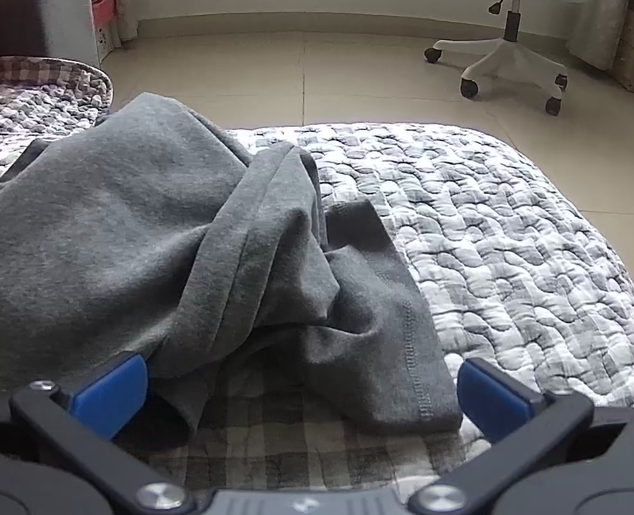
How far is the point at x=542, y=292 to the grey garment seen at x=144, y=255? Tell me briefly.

Best guess: 21.5 cm.

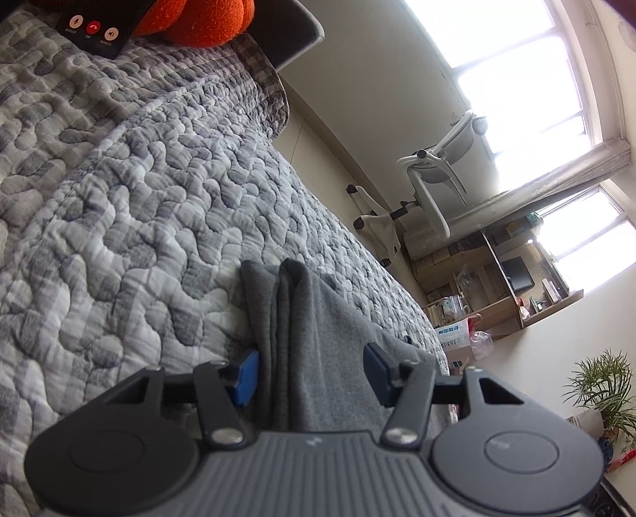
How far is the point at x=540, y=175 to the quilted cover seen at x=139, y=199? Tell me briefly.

Best guess: 263.6 cm.

